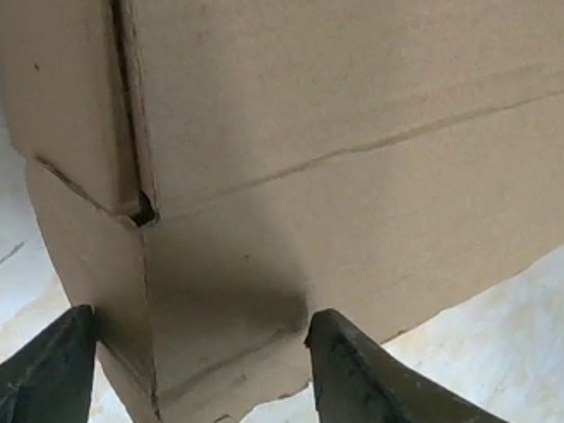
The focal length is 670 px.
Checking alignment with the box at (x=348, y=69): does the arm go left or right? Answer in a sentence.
With respect to the fingers, the box is located on the right.
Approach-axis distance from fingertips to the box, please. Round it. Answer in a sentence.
The remaining forward travel before the fingers are even with the box is 2 cm.
